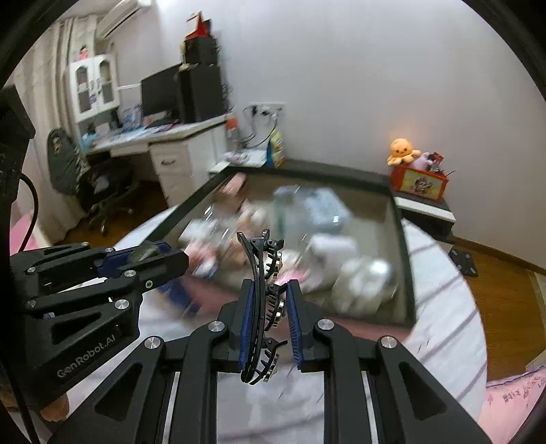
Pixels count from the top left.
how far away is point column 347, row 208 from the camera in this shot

31.5 centimeters

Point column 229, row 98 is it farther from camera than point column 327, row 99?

yes

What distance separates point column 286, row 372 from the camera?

15.1 centimeters

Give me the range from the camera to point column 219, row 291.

16.9 centimeters

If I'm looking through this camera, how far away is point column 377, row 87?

85.9 centimeters

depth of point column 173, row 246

25.1 centimeters

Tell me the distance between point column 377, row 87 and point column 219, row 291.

129.6 centimeters

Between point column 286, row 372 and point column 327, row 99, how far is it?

130.4 centimeters

